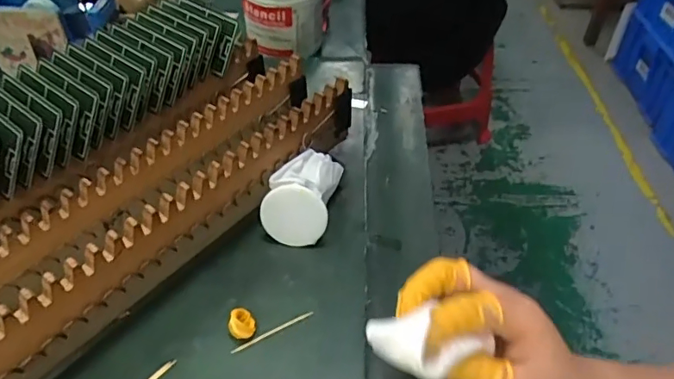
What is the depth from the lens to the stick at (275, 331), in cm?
37.0
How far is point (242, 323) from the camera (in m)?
0.362
